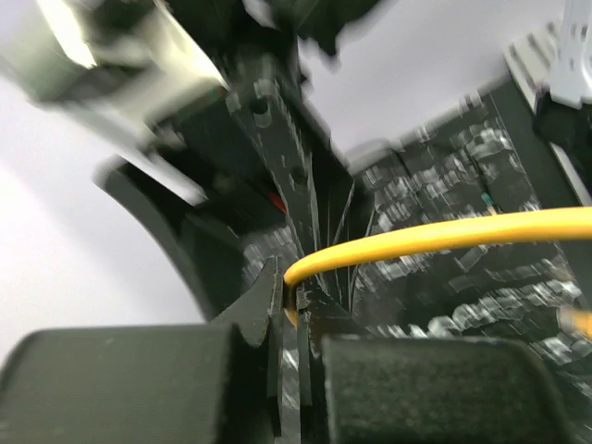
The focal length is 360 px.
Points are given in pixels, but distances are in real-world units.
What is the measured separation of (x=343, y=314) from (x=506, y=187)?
536mm

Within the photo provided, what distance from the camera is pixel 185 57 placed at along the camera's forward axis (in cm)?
16.4

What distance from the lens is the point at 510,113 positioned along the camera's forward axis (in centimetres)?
58.9

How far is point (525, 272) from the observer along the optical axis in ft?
1.50

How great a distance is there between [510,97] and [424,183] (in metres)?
0.20

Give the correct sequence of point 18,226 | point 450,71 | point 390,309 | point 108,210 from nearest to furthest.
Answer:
point 390,309 < point 18,226 < point 450,71 < point 108,210

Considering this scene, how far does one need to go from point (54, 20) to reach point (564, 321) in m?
0.52

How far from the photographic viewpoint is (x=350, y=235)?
0.635ft

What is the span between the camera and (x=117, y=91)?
16.3 cm

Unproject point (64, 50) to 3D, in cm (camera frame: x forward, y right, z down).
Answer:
(13.0, -8.5, -6.4)

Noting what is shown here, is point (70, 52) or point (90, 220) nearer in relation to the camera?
point (70, 52)

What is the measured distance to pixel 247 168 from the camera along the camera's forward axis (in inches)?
7.73

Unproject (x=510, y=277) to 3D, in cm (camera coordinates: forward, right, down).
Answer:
(46.8, 27.9, 6.9)

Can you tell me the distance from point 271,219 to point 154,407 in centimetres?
19.9

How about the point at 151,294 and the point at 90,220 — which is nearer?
the point at 90,220

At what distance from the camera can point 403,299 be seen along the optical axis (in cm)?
56.0

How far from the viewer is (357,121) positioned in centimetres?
78.5

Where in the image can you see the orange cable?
(444,236)
